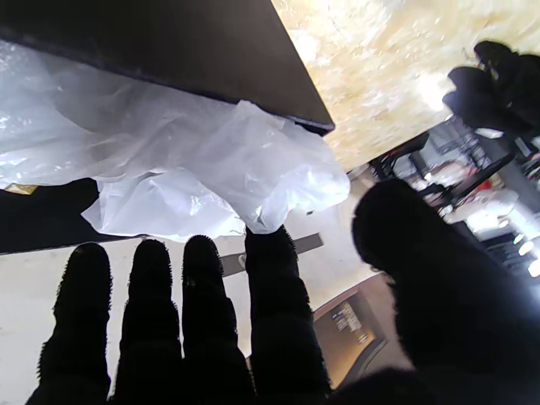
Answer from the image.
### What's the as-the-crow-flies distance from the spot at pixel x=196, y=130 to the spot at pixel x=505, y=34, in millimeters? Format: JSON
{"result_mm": 558}

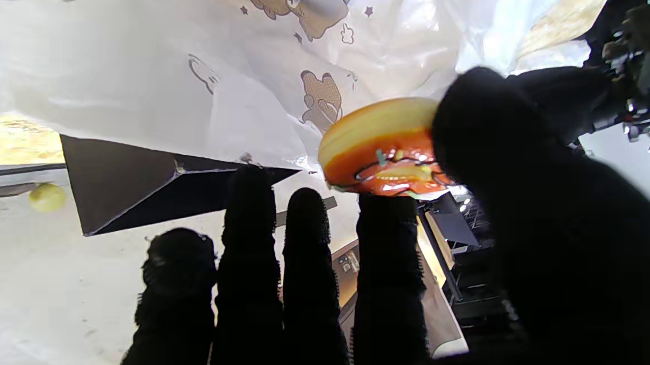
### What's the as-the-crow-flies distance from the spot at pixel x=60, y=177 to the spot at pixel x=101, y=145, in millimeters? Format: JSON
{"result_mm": 347}

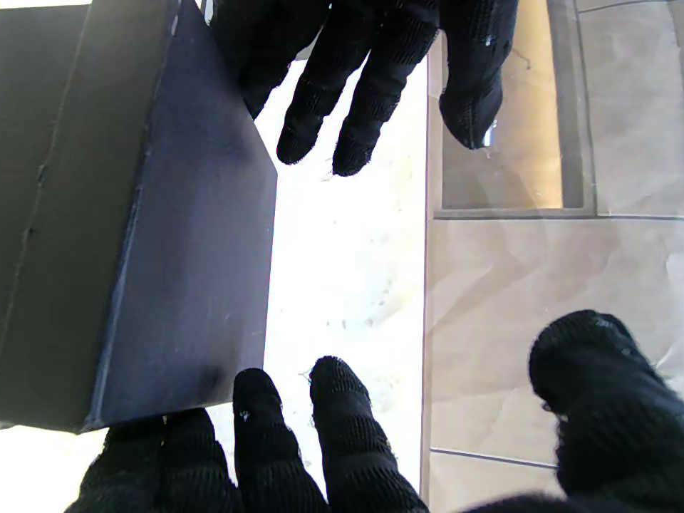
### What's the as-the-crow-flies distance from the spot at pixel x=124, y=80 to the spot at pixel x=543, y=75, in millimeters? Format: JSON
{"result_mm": 450}

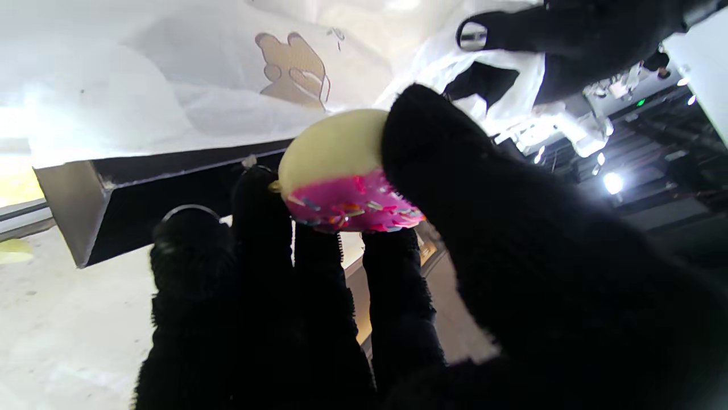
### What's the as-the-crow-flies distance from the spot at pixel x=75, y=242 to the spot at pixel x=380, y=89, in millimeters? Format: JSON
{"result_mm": 241}

